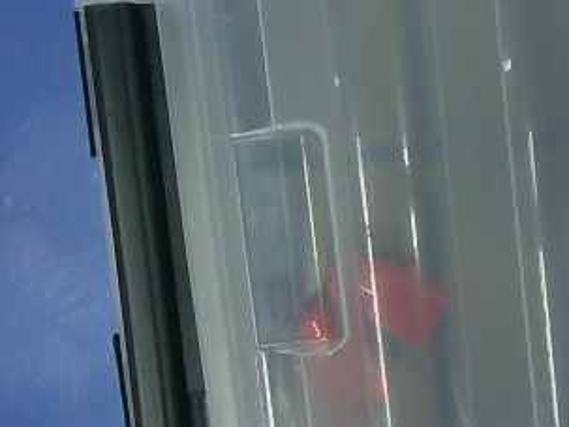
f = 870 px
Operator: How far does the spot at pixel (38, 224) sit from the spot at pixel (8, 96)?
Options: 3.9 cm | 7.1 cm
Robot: 7.1 cm
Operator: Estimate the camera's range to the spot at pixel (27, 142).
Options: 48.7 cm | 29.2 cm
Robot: 48.7 cm
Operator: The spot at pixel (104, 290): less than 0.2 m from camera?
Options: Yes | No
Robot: No
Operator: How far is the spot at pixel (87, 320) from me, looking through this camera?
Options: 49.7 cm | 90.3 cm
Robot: 49.7 cm
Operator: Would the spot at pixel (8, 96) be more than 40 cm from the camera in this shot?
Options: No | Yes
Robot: Yes
